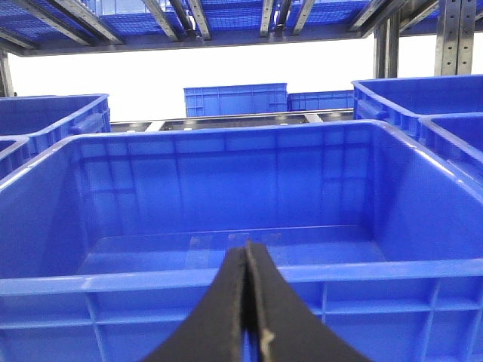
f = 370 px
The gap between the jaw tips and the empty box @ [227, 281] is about 0.028 metres.
